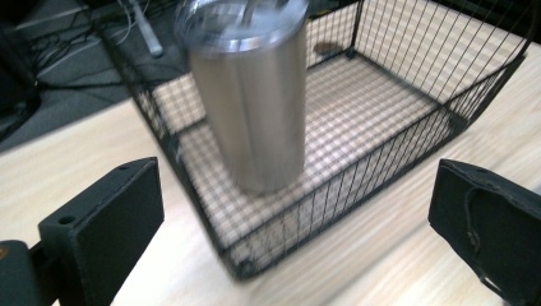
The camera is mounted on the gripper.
Estimate the camera's range to the spot at pixel x=183, y=123.

36.9 centimeters

What's the depth of the spot at pixel x=236, y=23 in this frame?

17.1 centimeters

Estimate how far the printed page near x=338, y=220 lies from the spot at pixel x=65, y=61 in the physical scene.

Not in this picture

